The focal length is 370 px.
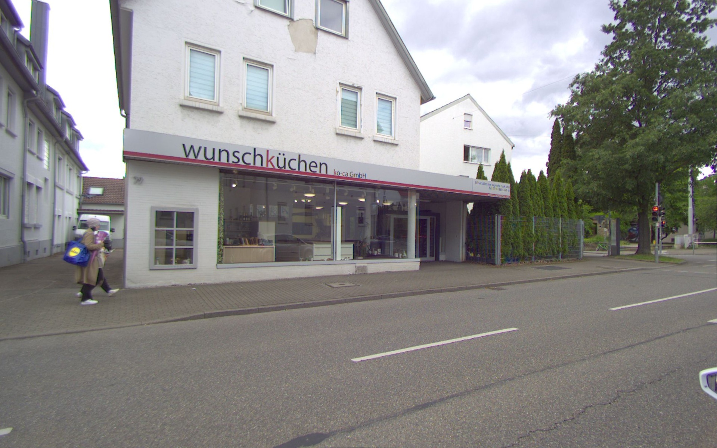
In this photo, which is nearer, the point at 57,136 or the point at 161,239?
the point at 161,239

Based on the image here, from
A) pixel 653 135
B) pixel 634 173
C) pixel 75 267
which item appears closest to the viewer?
pixel 75 267

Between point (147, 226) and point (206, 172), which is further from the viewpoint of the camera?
point (206, 172)

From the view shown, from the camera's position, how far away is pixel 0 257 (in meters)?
12.2

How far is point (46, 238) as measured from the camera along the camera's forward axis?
1928 centimetres

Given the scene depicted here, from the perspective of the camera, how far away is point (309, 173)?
1070 centimetres

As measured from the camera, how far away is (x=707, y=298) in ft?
27.6

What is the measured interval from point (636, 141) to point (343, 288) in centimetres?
1939

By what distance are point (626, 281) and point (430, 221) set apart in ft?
31.0

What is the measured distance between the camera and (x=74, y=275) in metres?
7.09

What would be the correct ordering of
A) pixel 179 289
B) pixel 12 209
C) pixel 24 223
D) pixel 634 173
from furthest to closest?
pixel 634 173
pixel 24 223
pixel 12 209
pixel 179 289

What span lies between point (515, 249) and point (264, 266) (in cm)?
1144

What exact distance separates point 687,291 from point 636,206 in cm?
1743

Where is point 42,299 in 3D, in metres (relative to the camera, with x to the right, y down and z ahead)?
(-6.30, 1.38, 7.25)

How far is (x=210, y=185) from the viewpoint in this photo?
383 inches

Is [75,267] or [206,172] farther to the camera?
[206,172]

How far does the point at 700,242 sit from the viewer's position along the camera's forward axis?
38399 millimetres

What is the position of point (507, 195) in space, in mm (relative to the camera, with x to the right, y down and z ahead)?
(6505, -1360, 16385)

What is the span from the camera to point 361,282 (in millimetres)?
10128

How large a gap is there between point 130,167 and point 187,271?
2765 mm

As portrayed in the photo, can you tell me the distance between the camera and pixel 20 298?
715 centimetres

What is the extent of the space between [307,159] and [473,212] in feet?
31.6

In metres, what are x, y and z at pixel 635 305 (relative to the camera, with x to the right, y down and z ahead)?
(5.53, 1.53, 7.42)
